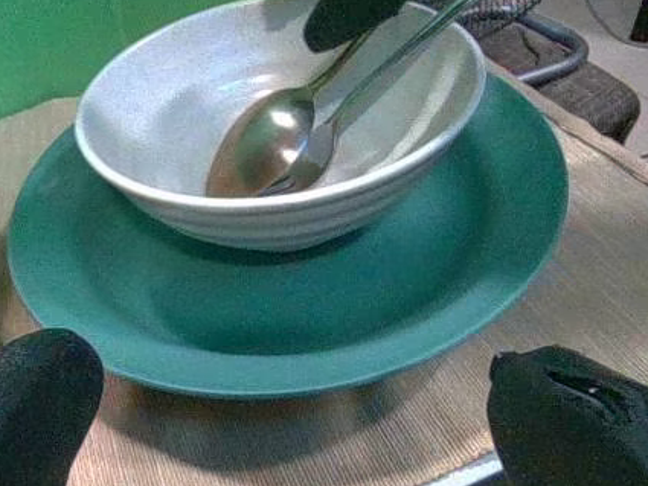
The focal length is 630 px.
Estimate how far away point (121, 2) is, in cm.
37.5
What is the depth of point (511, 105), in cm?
26.0
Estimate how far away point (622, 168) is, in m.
0.269
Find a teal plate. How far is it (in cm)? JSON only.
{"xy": [281, 287], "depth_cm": 25.0}
